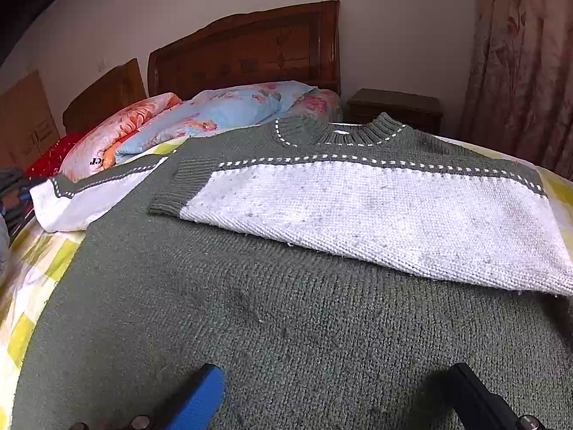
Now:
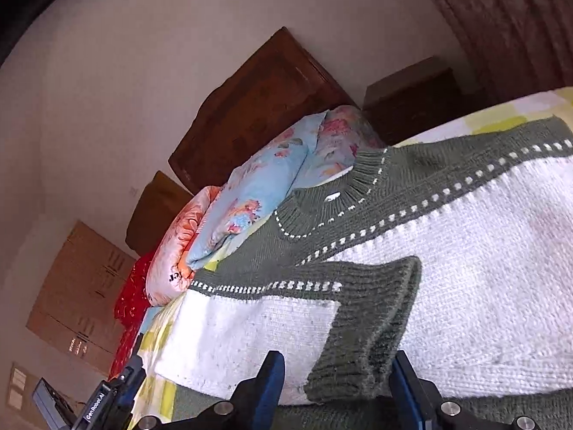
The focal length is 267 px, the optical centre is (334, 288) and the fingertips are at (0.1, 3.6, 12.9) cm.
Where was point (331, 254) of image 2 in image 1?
[340, 160]
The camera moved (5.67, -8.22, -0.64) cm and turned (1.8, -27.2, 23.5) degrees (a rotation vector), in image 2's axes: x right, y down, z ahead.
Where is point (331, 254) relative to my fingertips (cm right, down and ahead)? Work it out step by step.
In image 1: (340, 160)
Lens distortion: too large to triangulate
Depth: about 18.8 cm
Right of the camera = (x - centre x) * depth / focal length = (331 - 334) * 18.8 / 267 = -0.2 cm
Down from the camera = (y - centre y) * depth / focal length = (254 - 288) * 18.8 / 267 = -2.4 cm
Offset = (right, down, depth) - fingertips = (-0.2, -2.4, 18.8) - (0.1, 3.6, 12.9) = (-0.3, -6.0, 5.9) cm
If I closed now, would that point be between the fingertips? no
